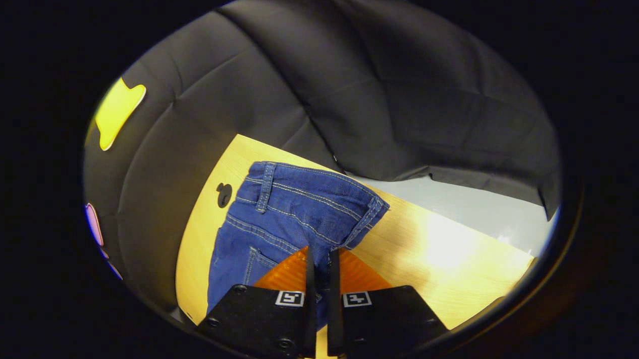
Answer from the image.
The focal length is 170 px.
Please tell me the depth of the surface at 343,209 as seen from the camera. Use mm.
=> about 140 mm
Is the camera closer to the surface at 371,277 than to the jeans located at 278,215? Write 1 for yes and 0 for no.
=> 1
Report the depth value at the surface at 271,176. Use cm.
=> about 18.6 cm
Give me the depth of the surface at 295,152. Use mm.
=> about 583 mm
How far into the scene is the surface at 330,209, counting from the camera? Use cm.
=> about 14.4 cm
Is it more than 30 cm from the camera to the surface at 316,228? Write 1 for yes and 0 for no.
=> 0
